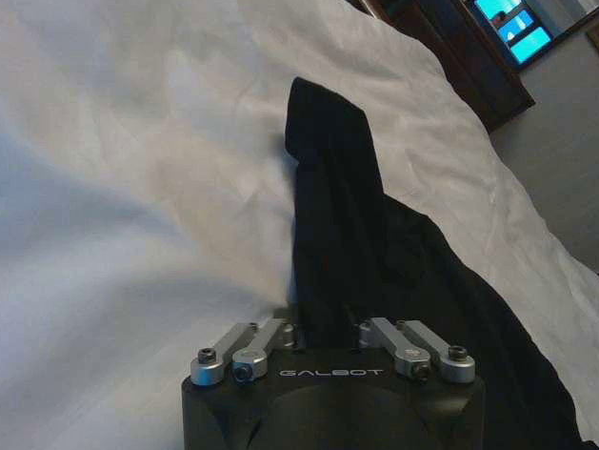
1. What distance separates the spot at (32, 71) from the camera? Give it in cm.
Depth: 14.9 cm.
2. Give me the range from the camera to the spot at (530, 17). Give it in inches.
Maybe 109.1 in.
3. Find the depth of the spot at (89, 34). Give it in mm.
It's roughly 174 mm from the lens.
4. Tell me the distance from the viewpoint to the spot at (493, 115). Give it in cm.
Its depth is about 267.4 cm.
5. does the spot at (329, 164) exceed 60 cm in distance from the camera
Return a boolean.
false
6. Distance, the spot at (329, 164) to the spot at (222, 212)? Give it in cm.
Estimated: 10.7 cm.
